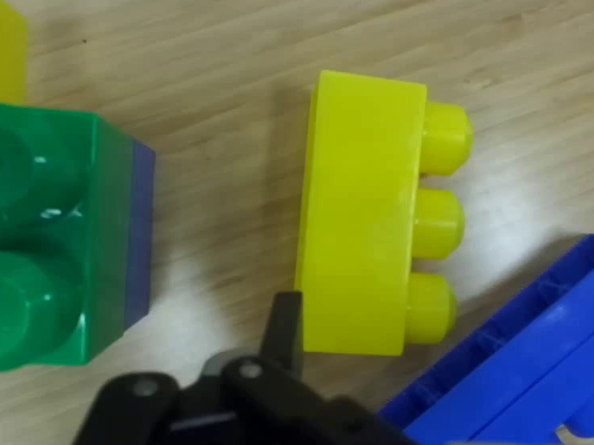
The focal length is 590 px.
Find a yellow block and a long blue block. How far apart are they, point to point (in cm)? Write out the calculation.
Yellow block: at (362, 218), depth ≈ 19.0 cm
Long blue block: at (529, 347), depth ≈ 19.8 cm
Offset in the image plane ≈ 7.1 cm
Depth offset = 19.8 - 19.0 = 0.8 cm
Straight-line distance = sqrt(offset in the image plane^2 + depth offset^2) = sqrt(7.1^2 + 0.8^2) = 7.1 cm
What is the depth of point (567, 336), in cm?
20.0
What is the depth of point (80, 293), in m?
0.14
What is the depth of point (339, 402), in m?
0.10
